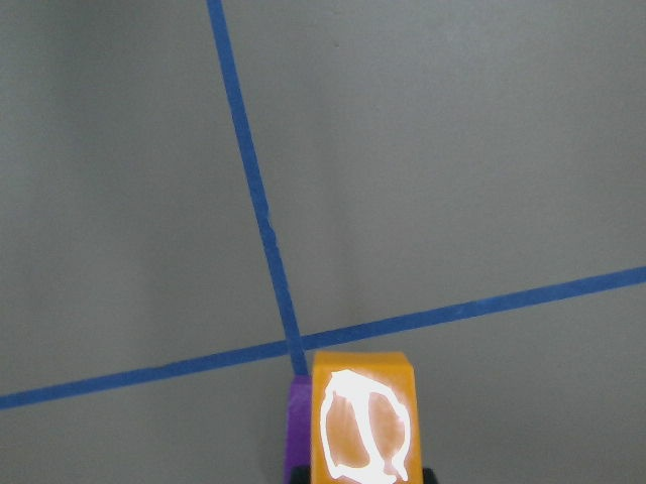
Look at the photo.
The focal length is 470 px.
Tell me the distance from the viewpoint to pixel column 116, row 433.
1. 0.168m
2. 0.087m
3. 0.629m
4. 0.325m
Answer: 4.
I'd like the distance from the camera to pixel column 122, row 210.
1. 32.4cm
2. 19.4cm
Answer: 1.
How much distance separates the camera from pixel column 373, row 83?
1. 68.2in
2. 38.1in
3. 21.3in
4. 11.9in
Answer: 4.
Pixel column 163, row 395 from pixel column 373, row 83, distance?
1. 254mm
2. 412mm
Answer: 1.
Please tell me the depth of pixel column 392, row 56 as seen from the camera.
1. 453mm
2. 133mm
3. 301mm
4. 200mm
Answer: 3.
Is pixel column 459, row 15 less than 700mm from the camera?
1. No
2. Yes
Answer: 2.
